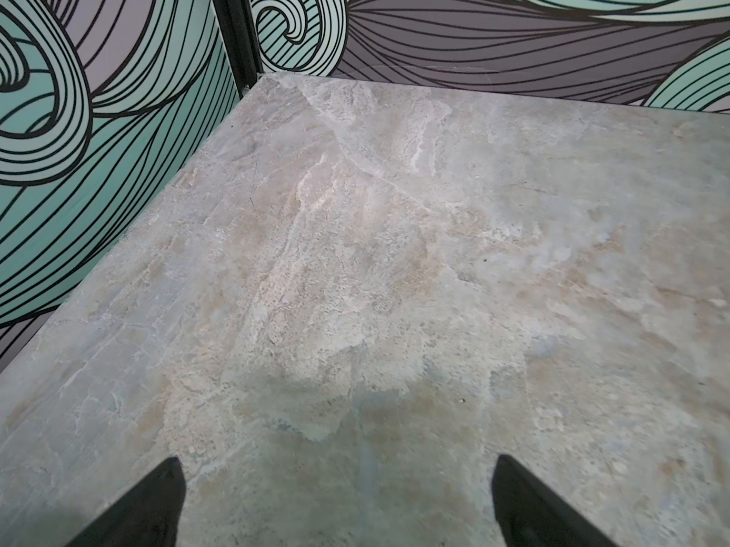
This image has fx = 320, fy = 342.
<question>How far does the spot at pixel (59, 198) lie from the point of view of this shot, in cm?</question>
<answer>approximately 23.3 centimetres</answer>
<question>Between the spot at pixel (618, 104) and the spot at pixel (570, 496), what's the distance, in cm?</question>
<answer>approximately 38.5 centimetres</answer>
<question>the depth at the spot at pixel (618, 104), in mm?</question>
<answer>approximately 370 millimetres</answer>
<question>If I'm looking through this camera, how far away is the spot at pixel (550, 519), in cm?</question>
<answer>approximately 7.1 centimetres</answer>
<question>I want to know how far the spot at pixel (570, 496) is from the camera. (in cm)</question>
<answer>approximately 14.4 centimetres</answer>
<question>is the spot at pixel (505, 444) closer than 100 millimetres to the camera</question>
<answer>no</answer>
